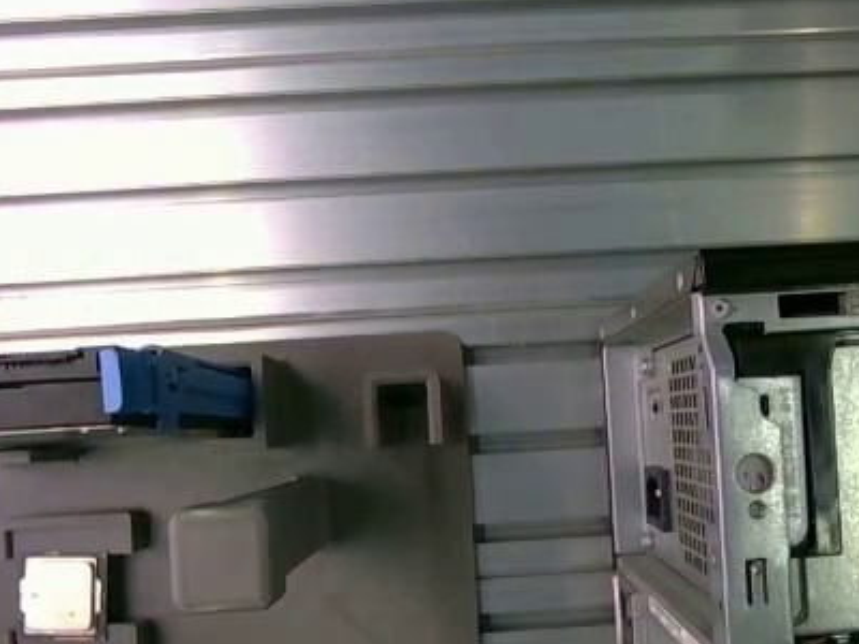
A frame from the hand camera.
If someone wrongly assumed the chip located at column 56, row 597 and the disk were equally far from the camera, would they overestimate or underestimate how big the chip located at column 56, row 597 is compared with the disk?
underestimate

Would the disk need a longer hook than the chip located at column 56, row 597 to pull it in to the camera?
no

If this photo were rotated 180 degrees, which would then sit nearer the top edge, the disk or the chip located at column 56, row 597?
the chip

